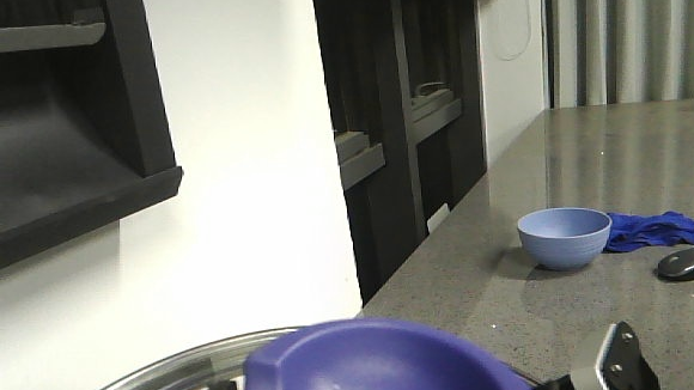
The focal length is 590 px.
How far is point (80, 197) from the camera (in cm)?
39.7
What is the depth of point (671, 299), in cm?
80.4
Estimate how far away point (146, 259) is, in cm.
52.1
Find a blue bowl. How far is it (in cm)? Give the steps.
Location: (554, 247)
Edges: (521, 238), (607, 238)
Span in pixels = 607 - 521 = 86 px
Physical span ~ 12.7 cm
Distance from the camera = focal length * physical span / span in pixels = 590 * 12.7 / 86 = 87.1 cm
